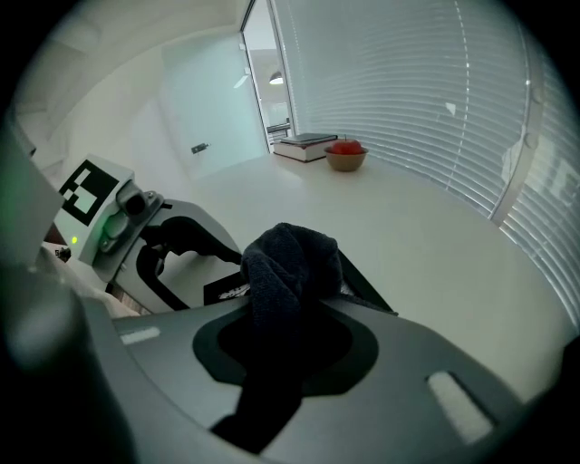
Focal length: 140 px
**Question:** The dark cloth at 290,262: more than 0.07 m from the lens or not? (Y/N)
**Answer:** Y.

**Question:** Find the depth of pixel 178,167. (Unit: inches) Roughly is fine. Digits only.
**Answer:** 50

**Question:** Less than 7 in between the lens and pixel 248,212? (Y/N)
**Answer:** N.

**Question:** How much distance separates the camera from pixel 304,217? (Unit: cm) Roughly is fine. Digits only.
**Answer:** 22

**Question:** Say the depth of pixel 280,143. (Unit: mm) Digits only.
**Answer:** 512

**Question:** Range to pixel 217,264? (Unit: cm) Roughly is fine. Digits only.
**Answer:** 17

